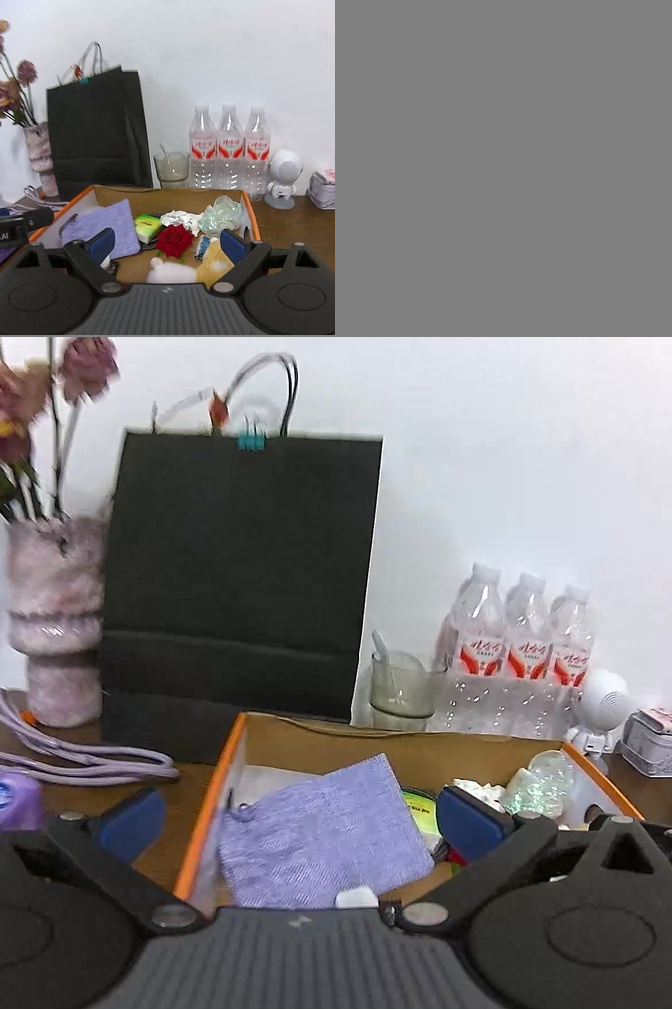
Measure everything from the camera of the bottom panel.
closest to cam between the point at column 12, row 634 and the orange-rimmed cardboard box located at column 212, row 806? the orange-rimmed cardboard box located at column 212, row 806
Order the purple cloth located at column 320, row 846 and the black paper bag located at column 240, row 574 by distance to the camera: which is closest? the purple cloth
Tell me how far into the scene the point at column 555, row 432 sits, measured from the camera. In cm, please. 42.4 centimeters
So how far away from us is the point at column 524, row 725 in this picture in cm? 49.4 centimeters
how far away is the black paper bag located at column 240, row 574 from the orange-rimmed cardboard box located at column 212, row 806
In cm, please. 21.3 centimeters
